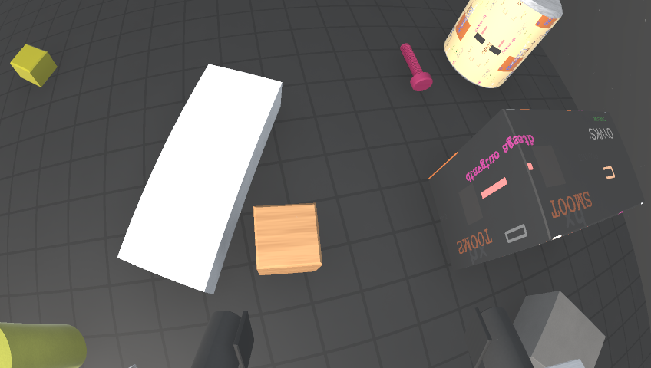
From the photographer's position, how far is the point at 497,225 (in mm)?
170

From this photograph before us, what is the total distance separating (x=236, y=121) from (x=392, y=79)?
0.474 ft

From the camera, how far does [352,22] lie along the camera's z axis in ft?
0.973

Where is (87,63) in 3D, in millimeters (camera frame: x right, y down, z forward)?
(-220, -112, 238)

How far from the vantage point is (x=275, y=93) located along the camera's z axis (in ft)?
0.711

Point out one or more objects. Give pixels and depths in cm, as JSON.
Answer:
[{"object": "block", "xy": [287, 238], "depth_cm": 17.6}, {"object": "cylinder", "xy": [41, 346], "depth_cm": 11.6}, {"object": "bolt", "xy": [419, 77], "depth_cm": 26.0}, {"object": "can", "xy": [498, 37], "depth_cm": 23.2}]

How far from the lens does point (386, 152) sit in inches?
9.72

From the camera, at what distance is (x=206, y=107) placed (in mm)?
205

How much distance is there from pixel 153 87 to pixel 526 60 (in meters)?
0.396

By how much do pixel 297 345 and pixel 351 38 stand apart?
0.845 feet

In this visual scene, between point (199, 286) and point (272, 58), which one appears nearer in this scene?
point (199, 286)

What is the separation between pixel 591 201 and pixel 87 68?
1.290 feet

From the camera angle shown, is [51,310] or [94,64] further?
[94,64]

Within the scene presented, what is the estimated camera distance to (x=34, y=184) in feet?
0.630

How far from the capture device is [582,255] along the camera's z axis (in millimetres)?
243

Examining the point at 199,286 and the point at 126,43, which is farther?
the point at 126,43

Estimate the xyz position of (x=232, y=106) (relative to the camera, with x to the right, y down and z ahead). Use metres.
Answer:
(-0.061, -0.051, 0.208)

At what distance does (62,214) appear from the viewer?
0.189 meters
